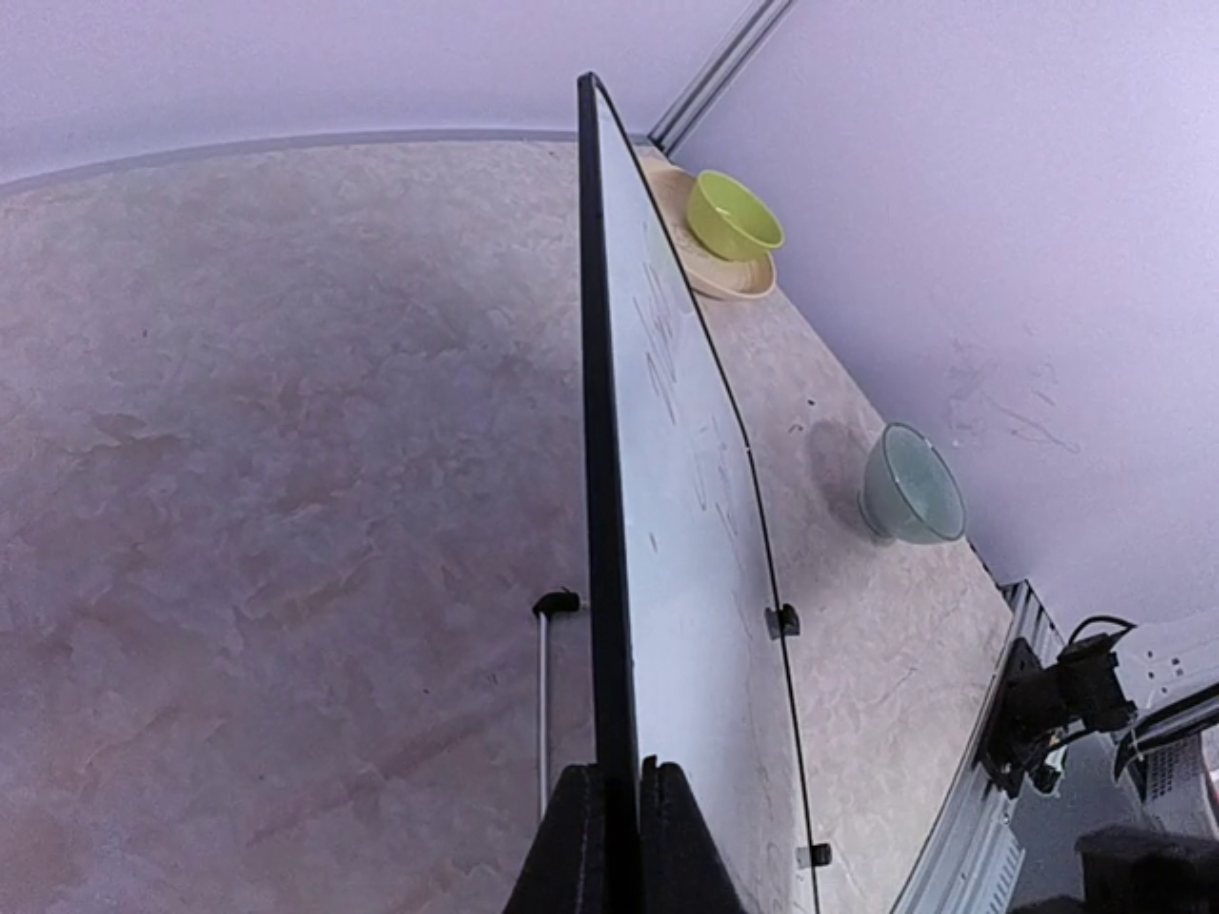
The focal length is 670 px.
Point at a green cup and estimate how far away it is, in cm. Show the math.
Pixel: (730, 219)
Edge pixels: (695, 185), (764, 254)
Apparent span = √((764 − 695)² + (254 − 185)²) = 98 px
Actual span ≈ 9.8 cm
Depth = focal length × actual span ÷ apparent span = 670 × 9.8 ÷ 98 = 67.0 cm
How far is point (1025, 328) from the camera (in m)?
0.636
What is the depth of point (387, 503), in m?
0.341
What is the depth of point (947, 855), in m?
0.416
